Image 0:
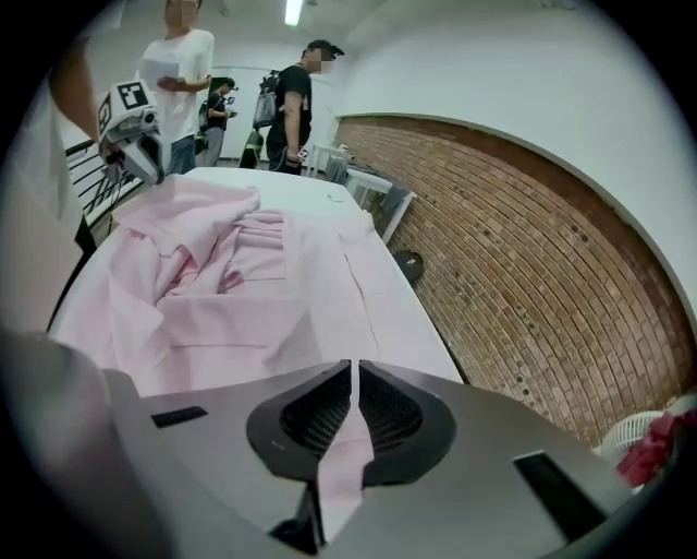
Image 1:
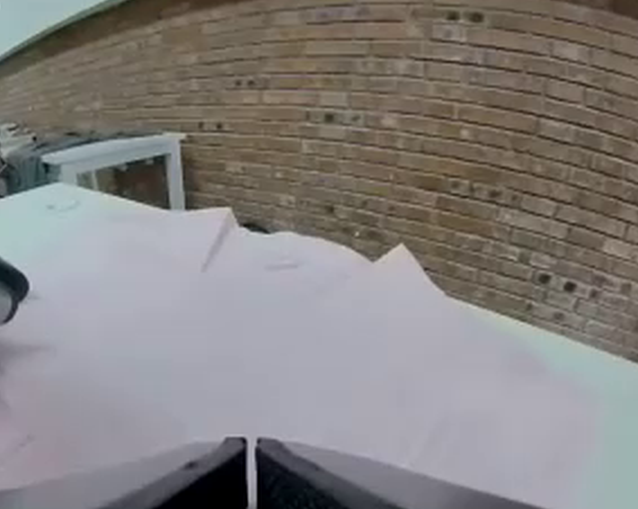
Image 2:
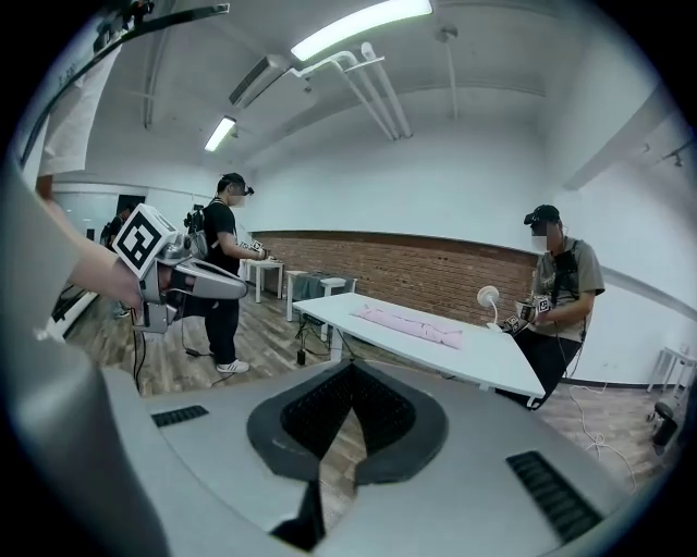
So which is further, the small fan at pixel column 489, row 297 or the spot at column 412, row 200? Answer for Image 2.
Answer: The spot at column 412, row 200
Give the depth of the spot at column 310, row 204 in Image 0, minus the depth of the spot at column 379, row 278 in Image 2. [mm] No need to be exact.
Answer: -1823mm
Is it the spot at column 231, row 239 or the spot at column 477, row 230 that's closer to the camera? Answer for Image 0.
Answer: The spot at column 231, row 239
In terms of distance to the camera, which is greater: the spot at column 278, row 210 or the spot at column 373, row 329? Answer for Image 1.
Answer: The spot at column 278, row 210
